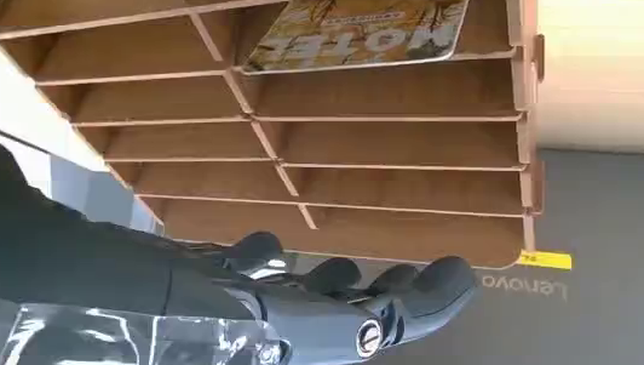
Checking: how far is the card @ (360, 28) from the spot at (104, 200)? about 64.9 inches
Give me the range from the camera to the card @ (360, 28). about 4.7 inches
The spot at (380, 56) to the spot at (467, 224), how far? about 5.2 inches
